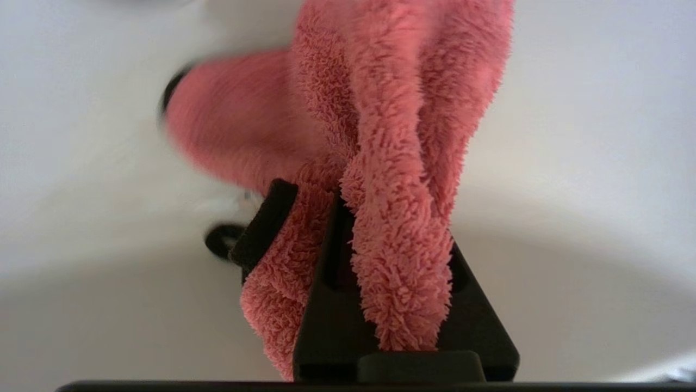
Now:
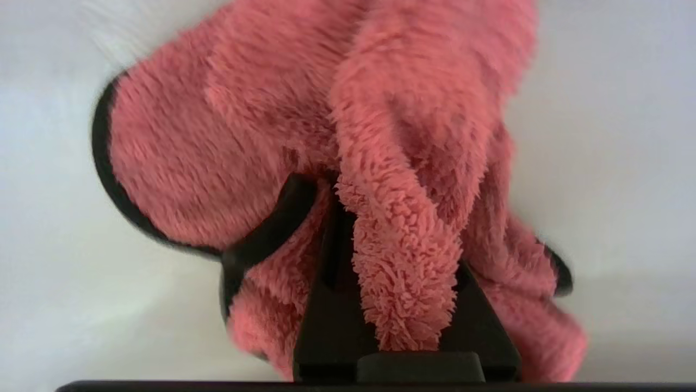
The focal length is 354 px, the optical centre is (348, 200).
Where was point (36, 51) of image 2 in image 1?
out of view
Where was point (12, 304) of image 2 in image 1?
out of view
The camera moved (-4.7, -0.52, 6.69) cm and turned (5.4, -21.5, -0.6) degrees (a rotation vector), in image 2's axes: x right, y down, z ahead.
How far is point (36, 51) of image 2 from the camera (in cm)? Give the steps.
In image 1: out of view, so can't triangulate
Depth by eye ≈ 12.9 cm
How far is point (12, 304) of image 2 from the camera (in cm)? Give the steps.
In image 1: out of view, so can't triangulate
Depth by eye ≈ 15.4 cm
